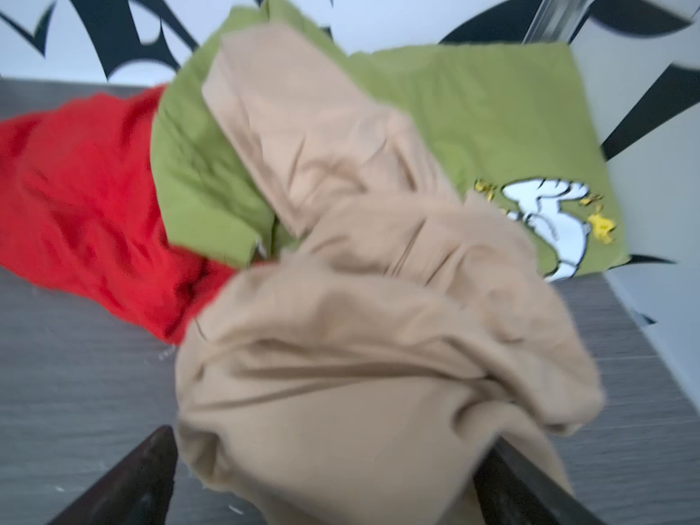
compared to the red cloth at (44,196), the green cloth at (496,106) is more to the right in this shot.
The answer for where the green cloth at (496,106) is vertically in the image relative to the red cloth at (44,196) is up.
